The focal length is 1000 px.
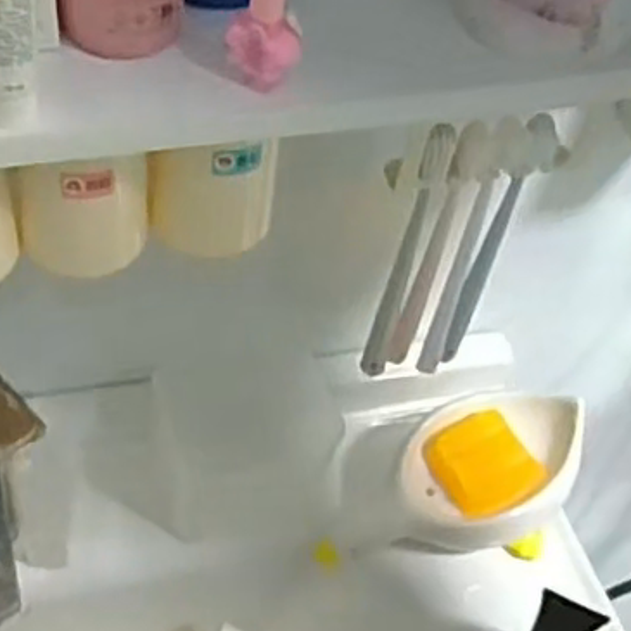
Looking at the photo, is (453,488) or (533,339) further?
(533,339)

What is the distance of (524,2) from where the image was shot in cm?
43.9

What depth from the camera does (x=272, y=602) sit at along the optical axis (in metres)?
0.72

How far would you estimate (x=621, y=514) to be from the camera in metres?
1.16

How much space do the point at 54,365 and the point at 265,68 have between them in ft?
1.05

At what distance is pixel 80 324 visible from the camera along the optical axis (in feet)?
2.13

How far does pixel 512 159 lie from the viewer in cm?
50.6

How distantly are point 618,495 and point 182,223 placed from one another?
805mm

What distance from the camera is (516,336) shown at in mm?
1026

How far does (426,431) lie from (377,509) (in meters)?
0.06

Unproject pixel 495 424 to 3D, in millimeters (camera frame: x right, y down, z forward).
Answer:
(119, 74, 690)

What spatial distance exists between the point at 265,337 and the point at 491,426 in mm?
164

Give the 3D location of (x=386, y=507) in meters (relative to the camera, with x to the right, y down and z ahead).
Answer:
(0.046, 0.129, 0.670)

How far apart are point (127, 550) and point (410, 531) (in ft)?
0.62

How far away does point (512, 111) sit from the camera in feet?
1.66

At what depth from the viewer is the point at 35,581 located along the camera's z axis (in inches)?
25.03

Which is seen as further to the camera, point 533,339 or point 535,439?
point 533,339

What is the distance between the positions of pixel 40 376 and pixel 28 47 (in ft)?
1.12

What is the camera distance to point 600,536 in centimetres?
118.5

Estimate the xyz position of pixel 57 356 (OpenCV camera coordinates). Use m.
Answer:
(-0.173, 0.028, 0.653)
